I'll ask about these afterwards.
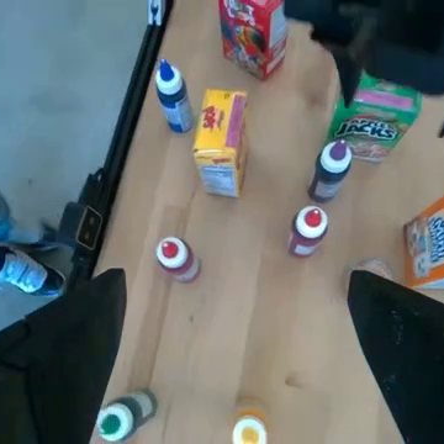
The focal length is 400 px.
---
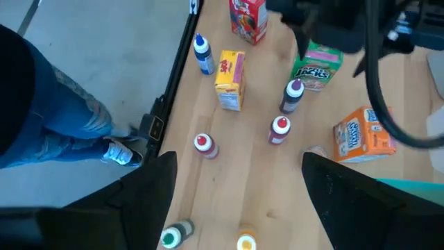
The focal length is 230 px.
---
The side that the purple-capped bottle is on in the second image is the right.
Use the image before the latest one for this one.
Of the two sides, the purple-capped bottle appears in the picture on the right.
